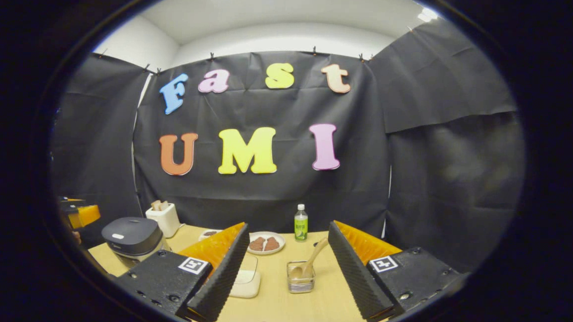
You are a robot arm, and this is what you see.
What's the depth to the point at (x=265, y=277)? 15.8 inches
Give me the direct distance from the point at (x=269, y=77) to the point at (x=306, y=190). 35.0 inches
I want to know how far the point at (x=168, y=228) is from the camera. 23.1 inches
